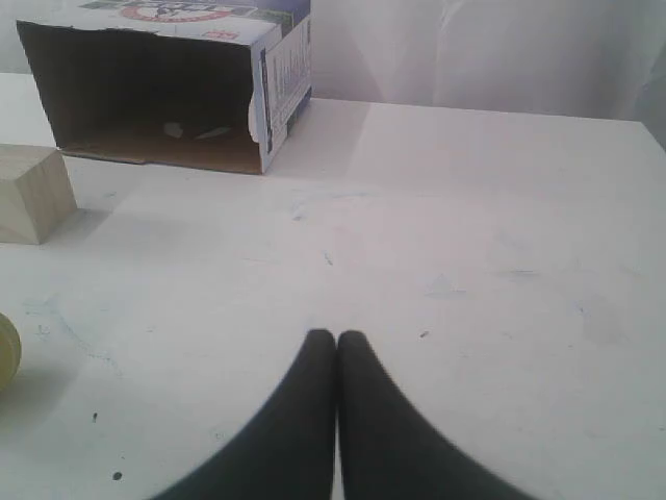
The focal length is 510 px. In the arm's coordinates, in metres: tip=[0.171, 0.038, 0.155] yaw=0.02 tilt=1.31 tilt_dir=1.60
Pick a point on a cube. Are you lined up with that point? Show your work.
Cube: pixel (32, 191)
Going straight down, the gripper lands: below the image
Gap right in the image: about -0.249 m
Gap up in the image: about 0.294 m
Image right, in the arm's axes = (cos(yaw), sin(yaw)) = (cos(0.02), sin(0.02)) = (1.000, 0.020)
Image up, in the arm's axes = (-sin(yaw), cos(yaw)) = (-0.020, 1.000)
Move = gap right * image right + gap up * image up = -0.249 * (1.000, 0.020) + 0.294 * (-0.020, 1.000) = (-0.255, 0.289) m
New position = tip + move = (0.171, 0.038) + (-0.255, 0.289) = (-0.084, 0.327) m
Length of the move = sqrt((-0.255)^2 + 0.289^2) = 0.385 m
Lined up (within 0.02 m)? 0.385 >= 0.02, so no
